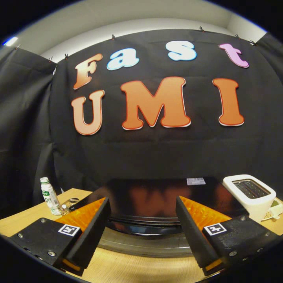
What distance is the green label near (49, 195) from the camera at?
31.7 cm.
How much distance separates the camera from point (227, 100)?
49.0 cm.
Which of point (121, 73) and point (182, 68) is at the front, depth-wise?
Point (182, 68).
